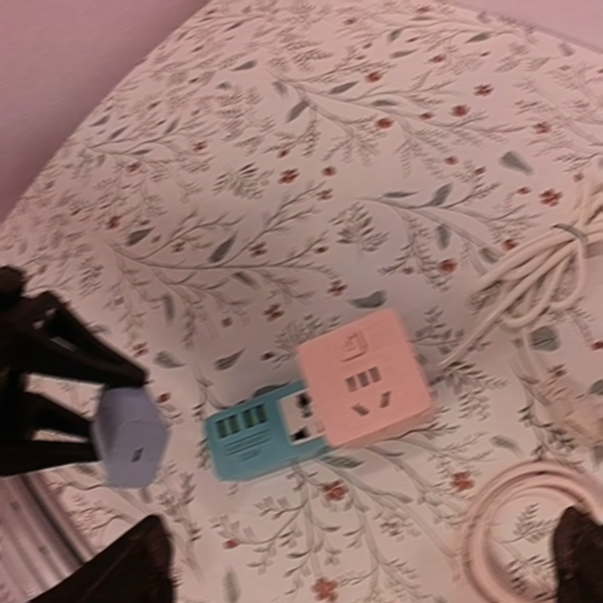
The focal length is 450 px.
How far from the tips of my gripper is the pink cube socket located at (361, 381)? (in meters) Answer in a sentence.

The gap is 0.14 m.

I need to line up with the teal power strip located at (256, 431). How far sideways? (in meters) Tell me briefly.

Maybe 0.07 m to the left.

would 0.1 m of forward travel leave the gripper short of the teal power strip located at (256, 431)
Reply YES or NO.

YES

